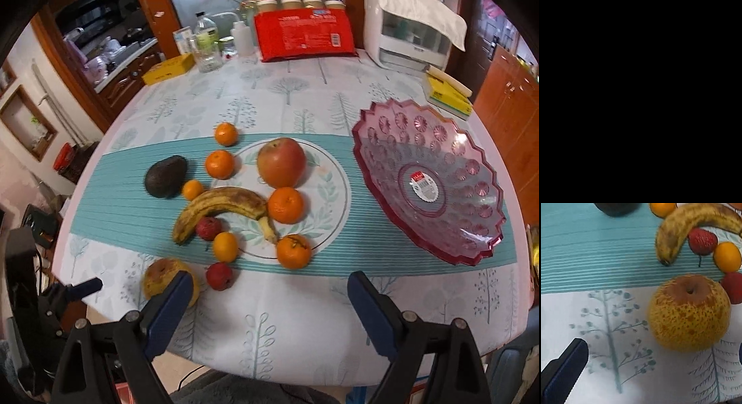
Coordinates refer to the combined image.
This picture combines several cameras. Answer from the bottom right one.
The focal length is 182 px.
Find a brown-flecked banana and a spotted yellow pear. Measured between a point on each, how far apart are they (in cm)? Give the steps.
Brown-flecked banana: at (698, 223), depth ≈ 21.1 cm
Spotted yellow pear: at (689, 313), depth ≈ 14.1 cm
Gap across the image ≈ 10.3 cm
Depth gap = 21.1 - 14.1 = 7.0 cm
Straight-line distance = √(gap across the image² + depth gap²) = √(10.3² + 7.0²) = 12.5 cm
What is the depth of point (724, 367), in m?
0.183
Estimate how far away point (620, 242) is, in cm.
21.2
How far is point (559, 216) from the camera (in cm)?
21.4
